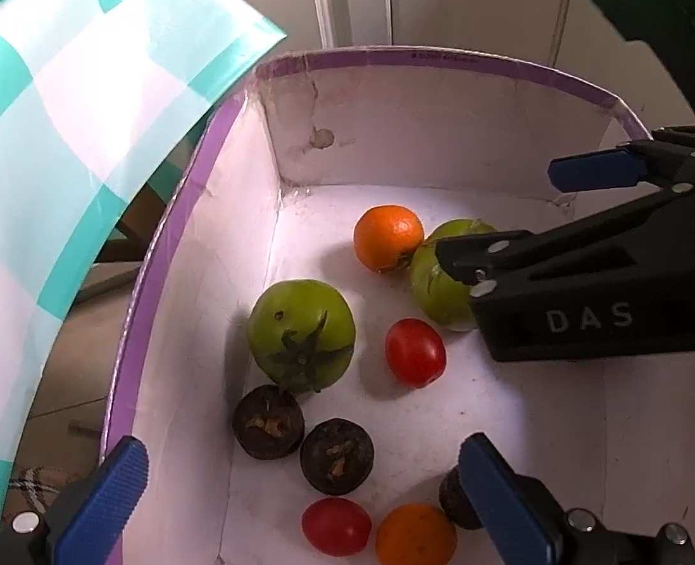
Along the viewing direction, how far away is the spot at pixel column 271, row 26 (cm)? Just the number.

16.3

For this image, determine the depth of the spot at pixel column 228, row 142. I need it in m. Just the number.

0.194

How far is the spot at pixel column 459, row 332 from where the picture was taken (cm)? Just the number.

24.0

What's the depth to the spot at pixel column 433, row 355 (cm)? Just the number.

20.9

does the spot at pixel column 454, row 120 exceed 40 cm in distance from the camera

no

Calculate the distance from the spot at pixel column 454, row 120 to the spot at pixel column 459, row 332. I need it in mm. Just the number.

143

